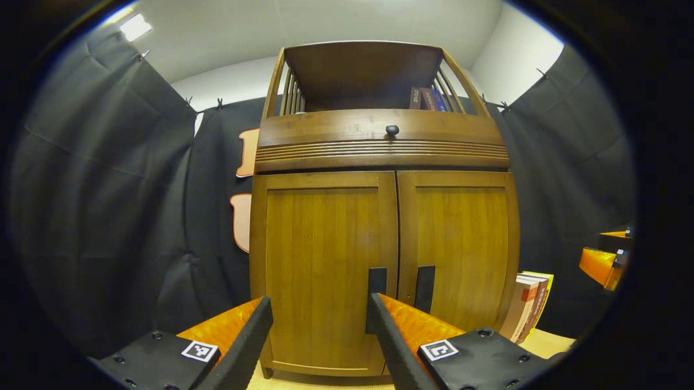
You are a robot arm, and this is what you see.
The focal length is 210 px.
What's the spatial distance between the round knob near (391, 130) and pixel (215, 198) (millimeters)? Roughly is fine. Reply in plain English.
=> Approximately 965 mm.
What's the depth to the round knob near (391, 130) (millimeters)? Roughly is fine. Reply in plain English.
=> Roughly 385 mm.
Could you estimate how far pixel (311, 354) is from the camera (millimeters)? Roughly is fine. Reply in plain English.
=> Somewhere near 315 mm.
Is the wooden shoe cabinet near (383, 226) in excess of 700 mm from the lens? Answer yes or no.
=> no
